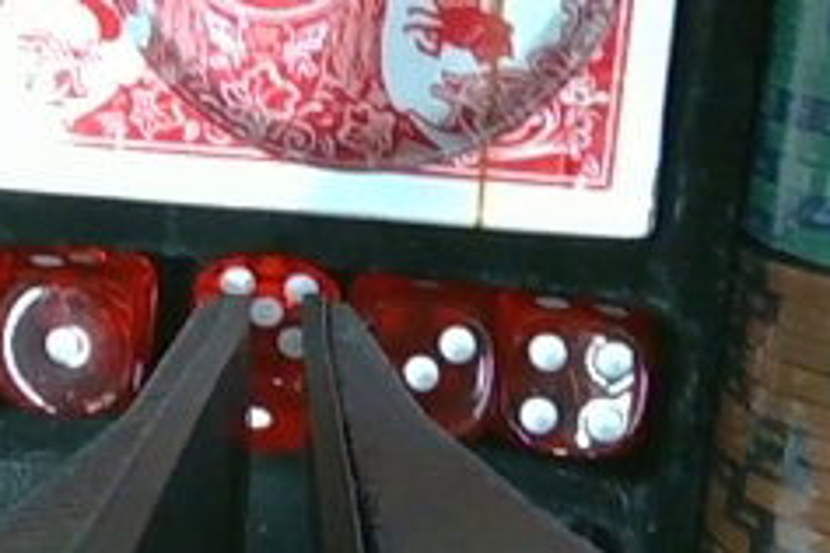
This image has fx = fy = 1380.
- Looking at the red die located at column 572, row 358, how wide is it? Reply in plain English.
- 1.7 centimeters wide.
- What's the depth to the red dice located at column 75, row 327? Reply in plain English.
- Close to 16.1 centimeters.
